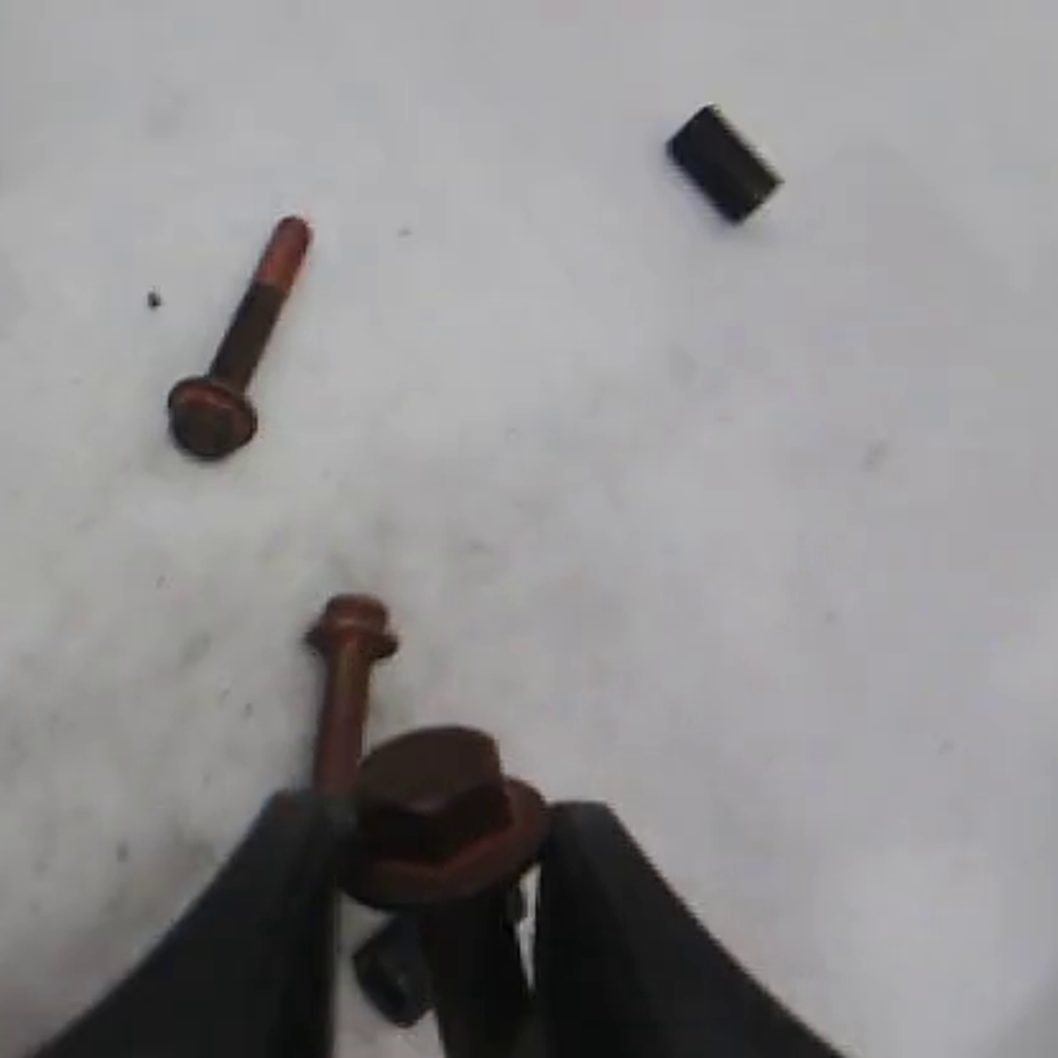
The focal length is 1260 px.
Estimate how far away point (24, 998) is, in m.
0.229
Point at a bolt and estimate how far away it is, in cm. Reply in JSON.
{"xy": [353, 636], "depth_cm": 27.4}
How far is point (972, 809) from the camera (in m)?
0.340
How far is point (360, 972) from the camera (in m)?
0.244
